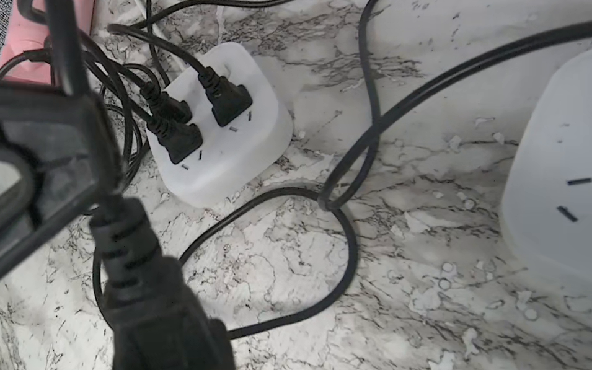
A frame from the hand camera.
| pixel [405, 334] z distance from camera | 24 cm |
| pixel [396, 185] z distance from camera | 27 cm |
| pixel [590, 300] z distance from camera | 22 cm |
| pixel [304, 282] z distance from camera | 26 cm |
